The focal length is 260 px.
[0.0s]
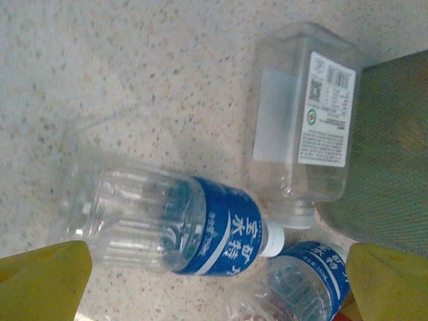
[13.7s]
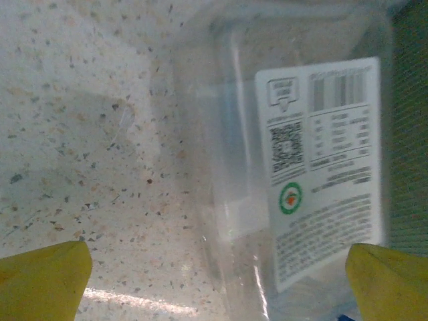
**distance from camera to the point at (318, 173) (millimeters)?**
103 millimetres

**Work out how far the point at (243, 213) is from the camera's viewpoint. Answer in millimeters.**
96 millimetres

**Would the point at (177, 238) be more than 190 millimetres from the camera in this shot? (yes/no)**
No

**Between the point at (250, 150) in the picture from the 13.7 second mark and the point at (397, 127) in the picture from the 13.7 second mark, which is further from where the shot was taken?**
The point at (397, 127) in the picture from the 13.7 second mark

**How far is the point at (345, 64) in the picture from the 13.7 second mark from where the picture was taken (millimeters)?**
99 millimetres

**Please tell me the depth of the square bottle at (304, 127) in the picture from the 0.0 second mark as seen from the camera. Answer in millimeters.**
199 millimetres

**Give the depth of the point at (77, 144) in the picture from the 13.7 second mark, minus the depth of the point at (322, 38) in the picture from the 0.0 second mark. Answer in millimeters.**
-90 millimetres

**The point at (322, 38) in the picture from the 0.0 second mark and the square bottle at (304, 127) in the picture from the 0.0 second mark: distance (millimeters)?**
72 millimetres

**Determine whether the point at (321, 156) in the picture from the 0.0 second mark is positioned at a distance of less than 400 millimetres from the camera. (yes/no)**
Yes

